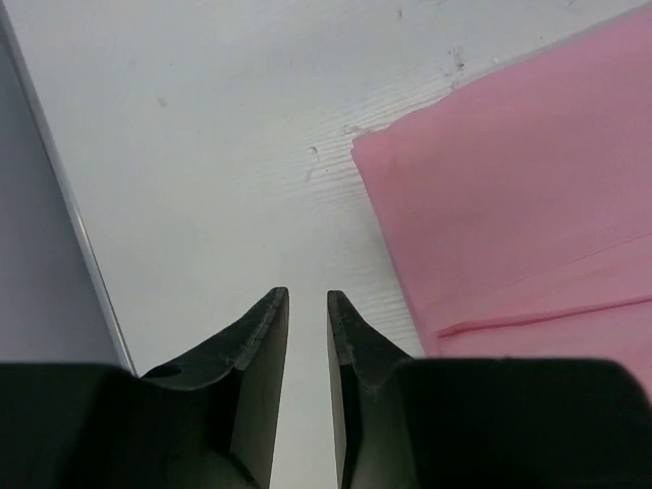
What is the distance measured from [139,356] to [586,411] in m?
0.34

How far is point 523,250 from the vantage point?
0.750 feet

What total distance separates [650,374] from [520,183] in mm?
133

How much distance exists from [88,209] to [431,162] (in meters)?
0.26

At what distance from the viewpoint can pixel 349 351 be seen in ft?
0.29

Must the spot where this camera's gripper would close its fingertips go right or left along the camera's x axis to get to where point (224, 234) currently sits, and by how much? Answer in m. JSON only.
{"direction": "left", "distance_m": 0.062}

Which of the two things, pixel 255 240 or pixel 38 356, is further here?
pixel 38 356

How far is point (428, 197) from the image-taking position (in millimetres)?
236

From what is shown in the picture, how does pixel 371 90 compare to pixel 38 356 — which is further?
pixel 38 356

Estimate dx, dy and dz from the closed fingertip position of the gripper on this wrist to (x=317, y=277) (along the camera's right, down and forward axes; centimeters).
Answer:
(0.3, 0.1, 11.8)

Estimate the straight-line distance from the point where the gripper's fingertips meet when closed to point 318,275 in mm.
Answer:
117

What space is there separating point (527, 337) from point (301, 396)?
0.16 metres

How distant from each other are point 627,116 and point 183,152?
26.2cm

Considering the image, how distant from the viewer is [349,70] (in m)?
0.23

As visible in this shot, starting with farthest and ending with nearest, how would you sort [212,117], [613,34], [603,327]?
[212,117], [603,327], [613,34]

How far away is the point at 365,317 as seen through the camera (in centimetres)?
26.5

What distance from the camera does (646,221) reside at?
0.690 feet

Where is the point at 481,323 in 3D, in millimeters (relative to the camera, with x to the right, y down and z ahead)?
(98, 45, 244)

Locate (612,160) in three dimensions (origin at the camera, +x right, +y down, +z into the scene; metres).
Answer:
(0.154, -0.048, 0.208)

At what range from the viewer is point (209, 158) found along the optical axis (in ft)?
0.88

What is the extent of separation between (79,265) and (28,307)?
0.158 ft

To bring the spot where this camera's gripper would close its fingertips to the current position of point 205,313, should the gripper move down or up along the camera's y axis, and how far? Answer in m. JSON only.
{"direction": "down", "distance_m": 0.030}

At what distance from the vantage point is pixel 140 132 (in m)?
0.28

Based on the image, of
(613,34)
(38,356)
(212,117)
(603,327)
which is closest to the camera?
(613,34)

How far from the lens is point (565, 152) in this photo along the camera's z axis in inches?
8.37

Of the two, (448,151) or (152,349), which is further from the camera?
(152,349)

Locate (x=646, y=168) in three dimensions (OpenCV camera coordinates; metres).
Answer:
(0.169, -0.043, 0.205)
